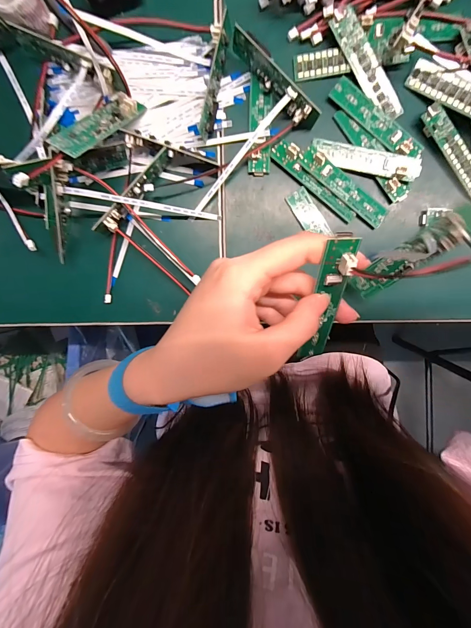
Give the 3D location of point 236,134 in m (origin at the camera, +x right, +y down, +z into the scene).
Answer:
(0.001, -0.144, 0.235)

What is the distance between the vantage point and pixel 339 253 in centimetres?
14.5

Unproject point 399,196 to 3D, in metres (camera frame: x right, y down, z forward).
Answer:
(0.132, -0.095, 0.234)

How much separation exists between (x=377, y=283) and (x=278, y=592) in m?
0.215

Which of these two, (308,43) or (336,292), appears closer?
(336,292)

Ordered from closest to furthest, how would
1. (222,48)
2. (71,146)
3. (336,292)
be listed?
(336,292) → (71,146) → (222,48)

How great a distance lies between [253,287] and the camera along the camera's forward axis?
0.134 meters

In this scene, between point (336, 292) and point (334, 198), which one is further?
point (334, 198)

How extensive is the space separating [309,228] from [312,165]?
4.7 centimetres

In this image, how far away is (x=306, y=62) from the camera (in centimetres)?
22.6

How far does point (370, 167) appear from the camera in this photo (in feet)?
0.756

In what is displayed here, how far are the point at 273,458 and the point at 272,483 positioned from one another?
0.81 inches

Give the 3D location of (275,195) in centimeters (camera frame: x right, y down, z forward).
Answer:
(3.3, -9.8, 24.0)

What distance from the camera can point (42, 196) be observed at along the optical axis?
0.227 metres

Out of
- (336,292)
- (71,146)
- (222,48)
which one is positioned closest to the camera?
(336,292)

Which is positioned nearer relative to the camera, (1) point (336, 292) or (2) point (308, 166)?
(1) point (336, 292)

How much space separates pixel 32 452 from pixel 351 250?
0.914 feet

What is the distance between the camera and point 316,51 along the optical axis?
0.736 ft

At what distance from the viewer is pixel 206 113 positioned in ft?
0.721

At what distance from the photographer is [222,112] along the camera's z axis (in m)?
0.234

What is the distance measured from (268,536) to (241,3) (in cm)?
40.1

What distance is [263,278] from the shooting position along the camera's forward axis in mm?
136

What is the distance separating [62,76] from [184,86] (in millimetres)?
98
